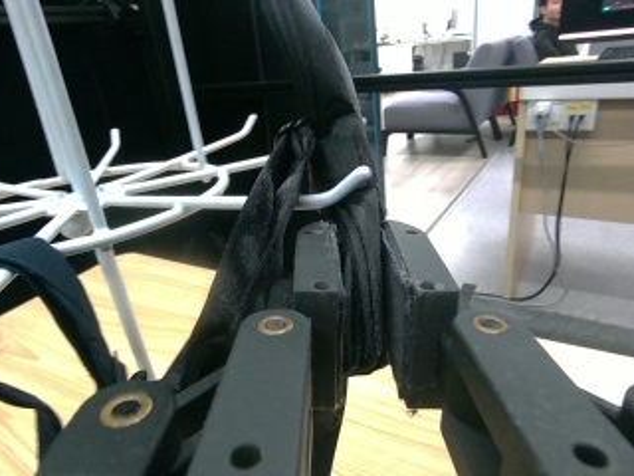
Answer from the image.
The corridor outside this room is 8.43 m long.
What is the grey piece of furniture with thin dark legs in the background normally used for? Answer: Sitting on
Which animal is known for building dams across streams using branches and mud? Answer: The beaver
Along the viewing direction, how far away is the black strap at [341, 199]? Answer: 11.0 cm
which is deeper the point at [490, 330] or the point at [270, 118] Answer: the point at [270, 118]
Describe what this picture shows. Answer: A dark robotic gripper holds black fabric hanging on a white metal rack above a wooden surface, with an office area in the background.
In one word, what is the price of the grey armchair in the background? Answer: Unknown
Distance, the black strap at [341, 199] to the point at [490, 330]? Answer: 5.2 cm
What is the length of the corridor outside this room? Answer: The corridor is 8.43 m long.
